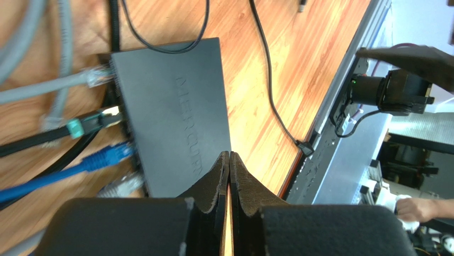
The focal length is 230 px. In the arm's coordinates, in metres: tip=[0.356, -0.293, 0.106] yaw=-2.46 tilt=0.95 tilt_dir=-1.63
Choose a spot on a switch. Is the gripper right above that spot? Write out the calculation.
Switch: pixel (170, 106)
Spot straight below the gripper: (176, 138)
Gap right in the picture ≈ -0.005 m
Gap up in the picture ≈ 0.029 m
Picture right, in the arm's axes = (cos(yaw), sin(yaw)) = (cos(-2.46), sin(-2.46)) = (-0.777, -0.630)
Picture up, in the arm's axes = (-sin(yaw), cos(yaw)) = (0.630, -0.777)
Move = gap right × picture right + gap up × picture up = -0.005 × (-0.777, -0.630) + 0.029 × (0.630, -0.777) = (0.022, -0.019) m
New position = tip + move = (0.356, -0.293) + (0.022, -0.019) = (0.378, -0.312) m
Distance to move = √(0.022² + (-0.019)²) = 0.029 m
Lined up (within 0.02 m)? 0.029 ≥ 0.02, so no
